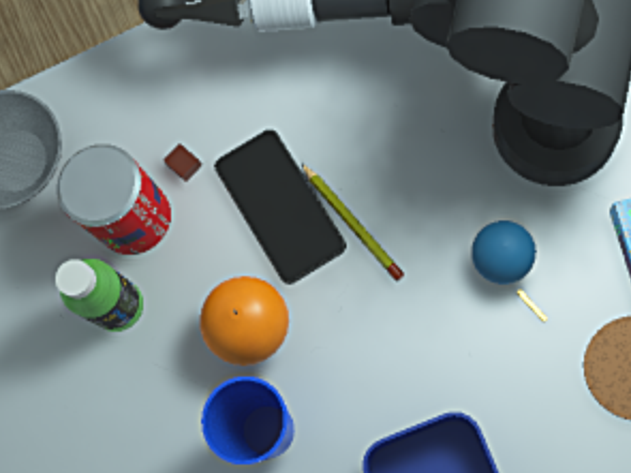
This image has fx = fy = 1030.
Is the spot at pixel 535,84 or is the spot at pixel 105,326 the farther one from the camera?
=> That would be the spot at pixel 105,326.
What's the camera's distance to the spot at pixel 433,11?
=> Looks like 85.3 centimetres.
Estimate the real-world distance between the pencil at 354,225 and the spot at pixel 259,364.
=> It comes to 15.4 centimetres.
Quick check: how far is the spot at pixel 508,155 from the spot at pixel 433,11?
=> approx 15.7 centimetres
